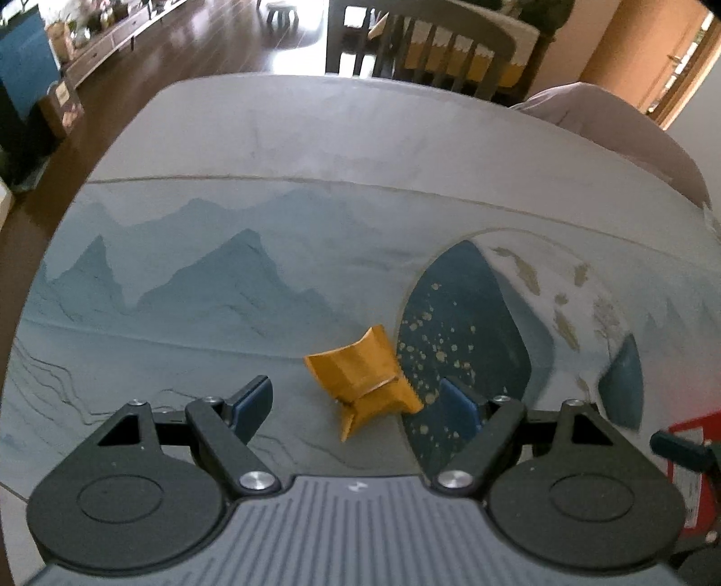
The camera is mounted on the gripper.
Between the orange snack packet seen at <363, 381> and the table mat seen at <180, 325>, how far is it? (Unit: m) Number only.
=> 0.123
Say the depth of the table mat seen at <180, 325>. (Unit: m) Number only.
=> 0.198
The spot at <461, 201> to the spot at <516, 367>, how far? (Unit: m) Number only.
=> 0.145
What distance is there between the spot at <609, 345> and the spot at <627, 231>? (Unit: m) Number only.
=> 0.173
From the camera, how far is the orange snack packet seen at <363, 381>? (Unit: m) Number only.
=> 0.176
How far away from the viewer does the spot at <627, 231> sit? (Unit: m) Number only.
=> 0.300
